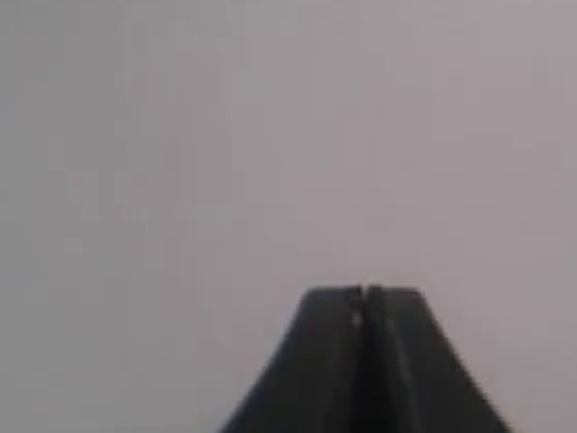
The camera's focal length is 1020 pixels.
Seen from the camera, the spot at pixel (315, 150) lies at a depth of 0.702 m.
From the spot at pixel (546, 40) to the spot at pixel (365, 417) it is 0.640 m.
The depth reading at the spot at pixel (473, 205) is 0.727 m.
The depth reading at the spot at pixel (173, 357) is 0.724 m.
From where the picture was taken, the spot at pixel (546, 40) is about 0.700 m away.
